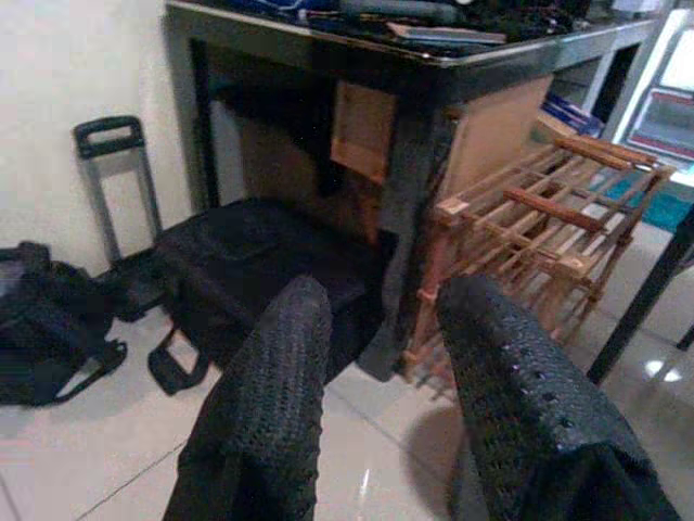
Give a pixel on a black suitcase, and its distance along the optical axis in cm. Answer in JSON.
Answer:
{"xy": [261, 262], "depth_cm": 94.5}

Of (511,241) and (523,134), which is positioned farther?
(523,134)

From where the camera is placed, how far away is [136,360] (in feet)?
3.261

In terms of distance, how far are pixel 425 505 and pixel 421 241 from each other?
0.478 metres

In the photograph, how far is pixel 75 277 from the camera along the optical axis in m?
0.869

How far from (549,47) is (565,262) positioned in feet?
1.526

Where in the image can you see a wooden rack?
(542, 218)

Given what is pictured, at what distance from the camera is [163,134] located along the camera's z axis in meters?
1.125

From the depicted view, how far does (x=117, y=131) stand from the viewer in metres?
1.013

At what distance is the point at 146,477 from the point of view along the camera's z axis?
31.33 inches

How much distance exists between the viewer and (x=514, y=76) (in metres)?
0.790

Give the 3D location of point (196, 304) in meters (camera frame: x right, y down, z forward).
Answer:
(-0.318, 0.093, 0.906)

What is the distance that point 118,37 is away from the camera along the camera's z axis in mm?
947

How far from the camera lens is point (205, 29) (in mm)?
887

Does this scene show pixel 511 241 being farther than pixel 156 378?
No

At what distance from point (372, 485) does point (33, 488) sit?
59.6 centimetres

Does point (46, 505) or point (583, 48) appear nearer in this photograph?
point (46, 505)

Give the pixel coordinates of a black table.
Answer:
(423, 80)

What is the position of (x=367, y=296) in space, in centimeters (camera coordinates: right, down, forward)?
(3.0, 7.7, 90.0)

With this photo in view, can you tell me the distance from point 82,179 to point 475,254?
902 millimetres
